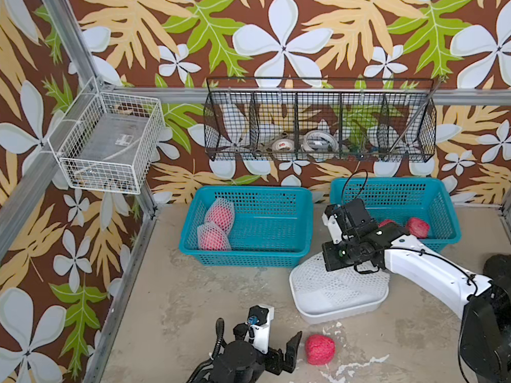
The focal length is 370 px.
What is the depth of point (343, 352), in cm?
92.1
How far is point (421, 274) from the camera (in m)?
0.607
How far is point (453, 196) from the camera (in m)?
1.253
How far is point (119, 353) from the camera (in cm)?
91.8
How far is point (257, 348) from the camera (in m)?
0.737
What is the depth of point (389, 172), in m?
1.179
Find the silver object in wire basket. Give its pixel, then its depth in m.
(320, 142), 0.987 m
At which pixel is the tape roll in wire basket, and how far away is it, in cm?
(280, 145), 98.0 cm
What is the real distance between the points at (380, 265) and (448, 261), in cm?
12.5
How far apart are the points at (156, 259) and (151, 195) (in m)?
0.258
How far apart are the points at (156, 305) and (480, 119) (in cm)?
101.2
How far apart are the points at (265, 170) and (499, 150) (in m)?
0.701
